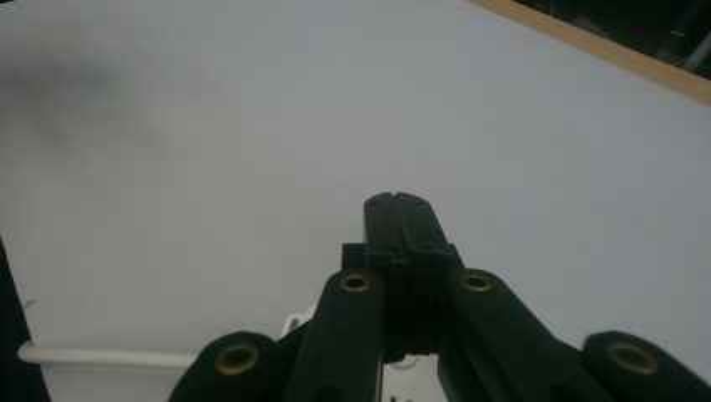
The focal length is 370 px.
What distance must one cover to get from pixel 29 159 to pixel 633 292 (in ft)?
1.315

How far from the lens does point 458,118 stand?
0.307 m

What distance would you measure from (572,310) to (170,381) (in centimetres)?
21.0

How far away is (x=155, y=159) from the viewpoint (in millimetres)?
260

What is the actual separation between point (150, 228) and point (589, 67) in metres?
0.429

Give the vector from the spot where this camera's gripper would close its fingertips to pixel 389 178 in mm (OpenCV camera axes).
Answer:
(16, -22, 146)

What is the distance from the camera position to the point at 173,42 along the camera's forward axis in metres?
0.366

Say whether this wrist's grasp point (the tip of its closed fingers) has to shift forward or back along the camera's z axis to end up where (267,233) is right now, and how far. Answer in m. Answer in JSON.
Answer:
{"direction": "forward", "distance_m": 0.111}

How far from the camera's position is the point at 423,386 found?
14.3 centimetres

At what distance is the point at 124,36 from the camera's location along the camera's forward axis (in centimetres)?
37.1

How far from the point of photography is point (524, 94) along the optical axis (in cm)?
33.6

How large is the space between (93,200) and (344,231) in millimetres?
164

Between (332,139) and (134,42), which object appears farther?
(134,42)

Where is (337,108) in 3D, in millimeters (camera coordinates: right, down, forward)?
(-14, -78, 308)

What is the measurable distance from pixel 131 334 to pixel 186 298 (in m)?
0.029

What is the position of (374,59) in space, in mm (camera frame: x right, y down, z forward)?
(20, -141, 362)

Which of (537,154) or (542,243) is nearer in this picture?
(542,243)

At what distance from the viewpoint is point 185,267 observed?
0.206 m

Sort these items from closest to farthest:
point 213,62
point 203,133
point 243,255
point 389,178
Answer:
point 243,255, point 389,178, point 203,133, point 213,62

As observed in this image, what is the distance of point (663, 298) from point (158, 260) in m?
0.291

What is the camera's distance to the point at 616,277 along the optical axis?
215mm

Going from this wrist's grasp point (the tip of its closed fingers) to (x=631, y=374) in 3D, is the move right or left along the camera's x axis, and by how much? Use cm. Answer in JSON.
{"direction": "right", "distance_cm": 2.7}

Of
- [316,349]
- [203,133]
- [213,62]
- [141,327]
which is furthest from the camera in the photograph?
[213,62]

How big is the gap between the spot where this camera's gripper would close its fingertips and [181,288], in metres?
0.140

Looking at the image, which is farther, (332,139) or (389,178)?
(332,139)

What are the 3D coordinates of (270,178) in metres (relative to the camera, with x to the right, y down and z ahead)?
(-0.058, -0.015, 0.253)

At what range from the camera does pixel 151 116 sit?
29.0cm
